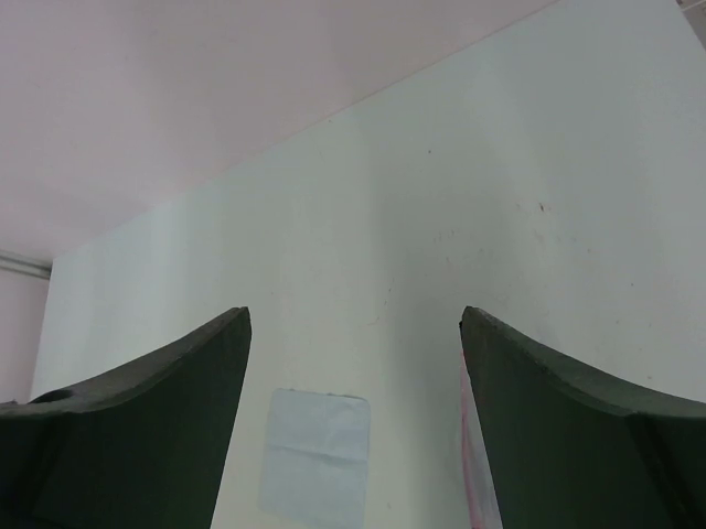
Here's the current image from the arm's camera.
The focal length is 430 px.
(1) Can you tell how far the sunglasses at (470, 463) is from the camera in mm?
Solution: 393 mm
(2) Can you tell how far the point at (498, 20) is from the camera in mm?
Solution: 499 mm
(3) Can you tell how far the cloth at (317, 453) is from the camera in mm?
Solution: 473 mm
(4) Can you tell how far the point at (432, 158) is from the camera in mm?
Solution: 507 mm
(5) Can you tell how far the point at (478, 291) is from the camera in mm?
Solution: 435 mm
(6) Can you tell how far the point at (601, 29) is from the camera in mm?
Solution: 447 mm
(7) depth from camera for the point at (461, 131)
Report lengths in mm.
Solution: 497 mm
